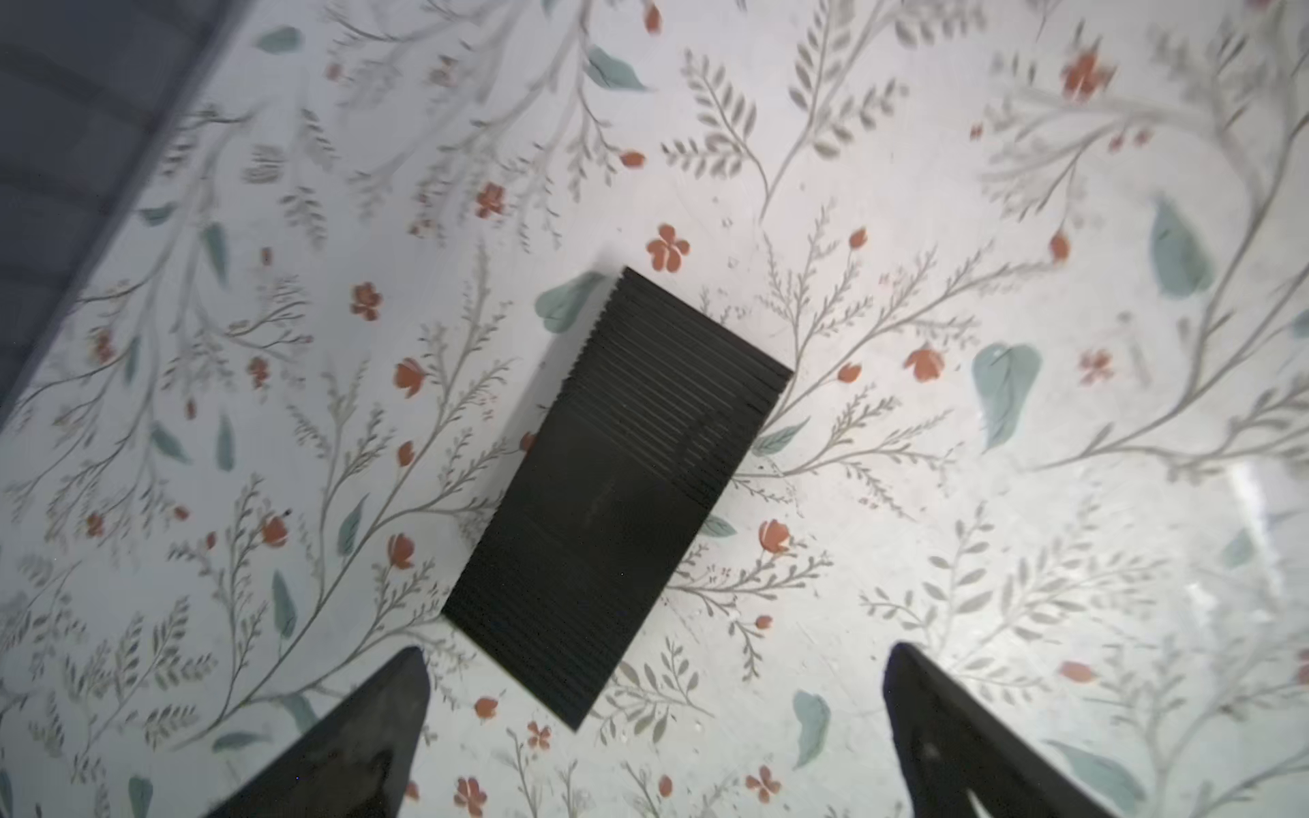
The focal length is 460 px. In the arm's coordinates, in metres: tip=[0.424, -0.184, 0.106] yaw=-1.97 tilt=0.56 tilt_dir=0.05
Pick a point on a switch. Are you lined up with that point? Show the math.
Switch: at (624, 490)
Going straight down, the gripper lands at: (710, 557)
Gap right in the picture ≈ -0.026 m
Gap up in the picture ≈ 0.027 m
Picture right, in the arm's axes = (cos(yaw), sin(yaw)) = (cos(-1.97), sin(-1.97)) = (-0.389, -0.921)
Picture up, in the arm's axes = (-sin(yaw), cos(yaw)) = (0.921, -0.389)
Move = gap right × picture right + gap up × picture up = -0.026 × (-0.389, -0.921) + 0.027 × (0.921, -0.389) = (0.035, 0.013) m
Goal = tip + move = (0.424, -0.184) + (0.035, 0.013) = (0.459, -0.171) m
Distance to move = √(0.035² + 0.013²) = 0.037 m
Lined up (within 0.02 m)? 0.037 ≥ 0.02, so no
